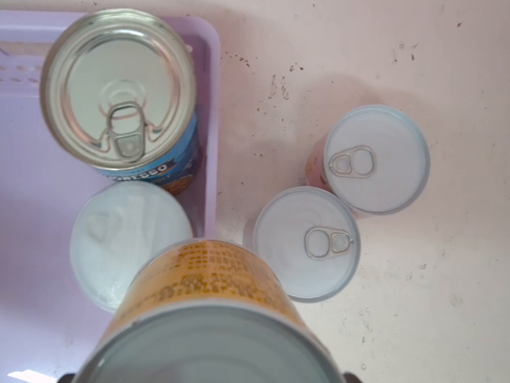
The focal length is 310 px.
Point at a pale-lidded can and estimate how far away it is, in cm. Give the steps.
Pixel: (117, 86)
Endpoints: (42, 110), (195, 97)
Apparent span = sqrt((195 - 42)^2 + (110 - 97)^2) = 154 px
True span: about 8.6 cm
Distance from the camera = focal length * true span / apparent span = 310 * 8.6 / 154 = 17.3 cm
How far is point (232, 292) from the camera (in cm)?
8.2
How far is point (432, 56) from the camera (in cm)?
29.0
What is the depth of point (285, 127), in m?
0.283
